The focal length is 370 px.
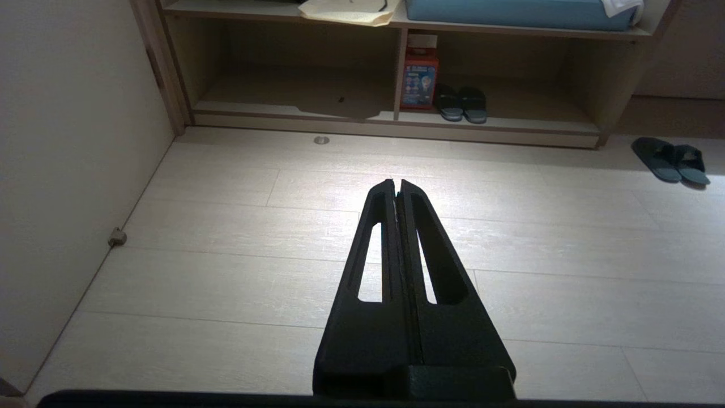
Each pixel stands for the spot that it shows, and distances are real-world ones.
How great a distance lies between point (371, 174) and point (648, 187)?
0.96 meters

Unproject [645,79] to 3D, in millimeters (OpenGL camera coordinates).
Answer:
(1345, 607, -1738)

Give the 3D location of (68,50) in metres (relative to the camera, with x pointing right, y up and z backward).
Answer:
(-0.690, 0.364, -0.852)

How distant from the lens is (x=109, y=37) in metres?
1.00

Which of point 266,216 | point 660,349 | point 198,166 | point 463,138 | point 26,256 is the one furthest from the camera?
point 463,138

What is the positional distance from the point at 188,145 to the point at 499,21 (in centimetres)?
116.0

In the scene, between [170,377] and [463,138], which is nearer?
[170,377]

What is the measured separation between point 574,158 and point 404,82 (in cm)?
70.6

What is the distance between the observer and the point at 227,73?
1657mm

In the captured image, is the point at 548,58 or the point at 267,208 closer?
the point at 267,208

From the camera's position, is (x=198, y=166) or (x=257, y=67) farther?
(x=257, y=67)

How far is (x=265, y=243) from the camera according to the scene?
101.9 cm

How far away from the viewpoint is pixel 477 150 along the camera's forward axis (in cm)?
140.3

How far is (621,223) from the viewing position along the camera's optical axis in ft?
3.69

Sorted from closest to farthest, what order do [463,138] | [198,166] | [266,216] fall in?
[266,216], [198,166], [463,138]

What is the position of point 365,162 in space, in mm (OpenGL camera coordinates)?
(5, 157, -1317)

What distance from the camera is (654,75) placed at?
1.73m

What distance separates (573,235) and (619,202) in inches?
10.92

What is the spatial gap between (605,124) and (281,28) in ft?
4.61

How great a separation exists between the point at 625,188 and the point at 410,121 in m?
0.79

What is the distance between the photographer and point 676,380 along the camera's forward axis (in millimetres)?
780

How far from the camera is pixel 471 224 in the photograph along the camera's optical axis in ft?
3.61

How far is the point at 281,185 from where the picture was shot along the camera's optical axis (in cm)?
120.7
